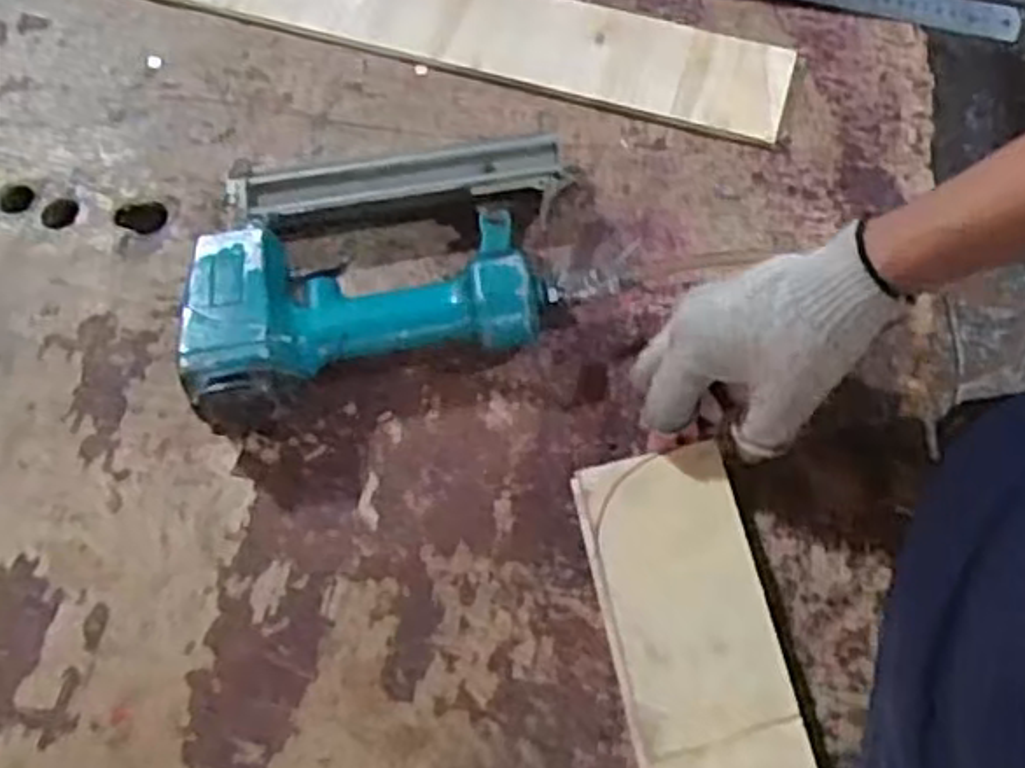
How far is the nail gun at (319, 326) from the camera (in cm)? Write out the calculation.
Edge pixels: (176, 351), (552, 296)
Actual size ≈ 23.0 cm
Size in the image = √((552 − 176)² + (351 − 296)²) = 380 px
Focal length ≈ 1050 px
Distance = focal length × actual size ÷ size in the image = 1050 × 23.0 ÷ 380 = 63.6 cm
